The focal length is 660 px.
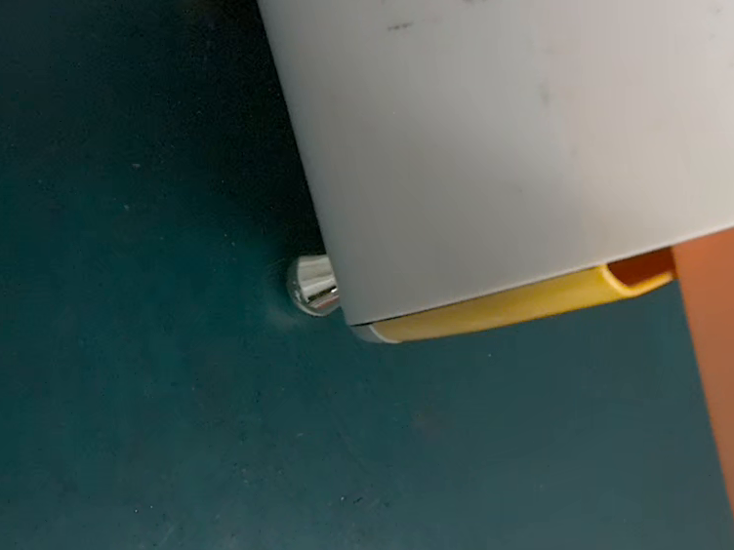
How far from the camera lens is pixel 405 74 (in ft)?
0.465

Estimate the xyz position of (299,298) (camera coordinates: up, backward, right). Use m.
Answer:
(-0.009, -0.269, -0.024)

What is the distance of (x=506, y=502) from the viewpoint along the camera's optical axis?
1.012ft

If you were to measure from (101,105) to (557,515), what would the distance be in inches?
10.47

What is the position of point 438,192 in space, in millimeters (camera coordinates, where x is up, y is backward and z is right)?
(17, -140, 16)

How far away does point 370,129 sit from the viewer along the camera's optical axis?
155 millimetres

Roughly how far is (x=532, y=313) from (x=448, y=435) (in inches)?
6.53

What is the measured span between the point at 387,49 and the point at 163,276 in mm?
133

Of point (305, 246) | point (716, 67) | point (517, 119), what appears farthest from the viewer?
point (305, 246)

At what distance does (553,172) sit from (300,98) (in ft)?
0.282

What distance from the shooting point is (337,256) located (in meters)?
0.185

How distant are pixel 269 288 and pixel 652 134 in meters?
0.181

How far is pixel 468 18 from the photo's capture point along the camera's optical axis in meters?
0.126

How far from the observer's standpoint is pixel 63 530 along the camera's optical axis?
22.0 centimetres

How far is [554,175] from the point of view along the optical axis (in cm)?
11.8

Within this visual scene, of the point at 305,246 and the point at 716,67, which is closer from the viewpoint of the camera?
the point at 716,67

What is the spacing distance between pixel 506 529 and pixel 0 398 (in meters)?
0.211

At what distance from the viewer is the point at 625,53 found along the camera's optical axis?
4.25 inches

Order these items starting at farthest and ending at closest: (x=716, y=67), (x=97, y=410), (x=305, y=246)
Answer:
1. (x=305, y=246)
2. (x=97, y=410)
3. (x=716, y=67)

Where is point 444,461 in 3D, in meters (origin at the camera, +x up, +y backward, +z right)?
(-0.079, -0.294, 0.037)

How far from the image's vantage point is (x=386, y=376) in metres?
0.285
